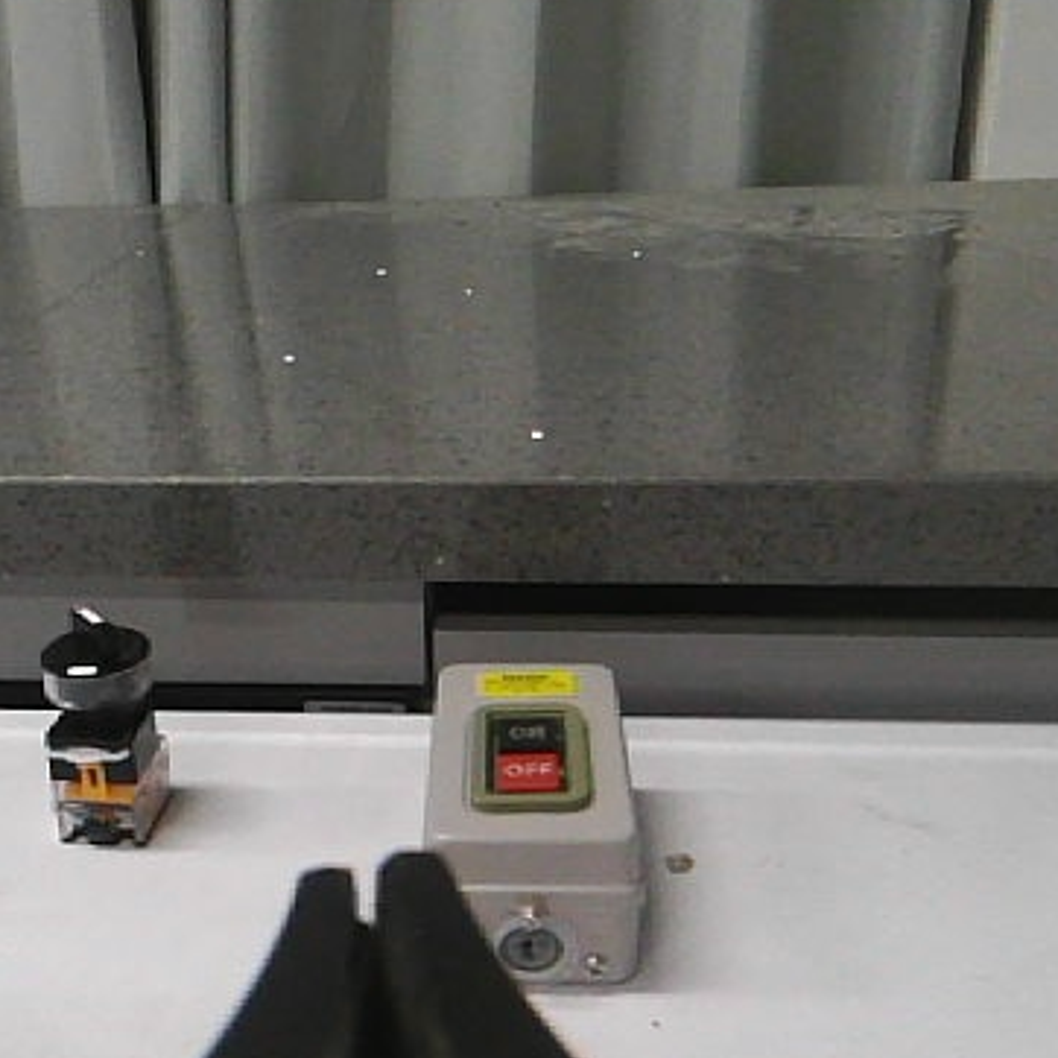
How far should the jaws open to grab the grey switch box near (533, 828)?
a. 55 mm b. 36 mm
a. 55 mm
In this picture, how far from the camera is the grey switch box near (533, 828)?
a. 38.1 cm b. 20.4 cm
a. 38.1 cm
